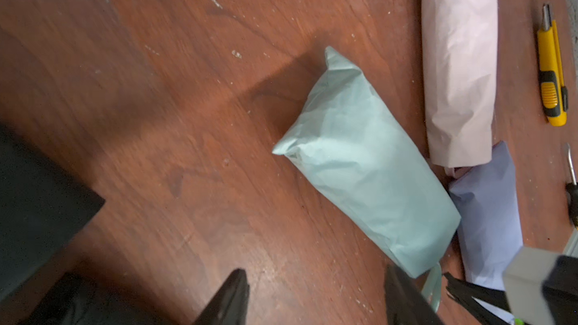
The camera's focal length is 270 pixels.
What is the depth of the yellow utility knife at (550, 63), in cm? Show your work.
Actual span ≈ 15.2 cm
Edge pixels: (543, 5), (558, 126)
Span in pixels = √((558 - 543)² + (126 - 5)²) = 122 px
Depth = focal length · actual span / span in pixels = 270 · 15.2 / 122 = 33.6 cm
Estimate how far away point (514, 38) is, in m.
0.33
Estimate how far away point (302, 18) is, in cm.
18.1
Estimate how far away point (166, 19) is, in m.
0.14
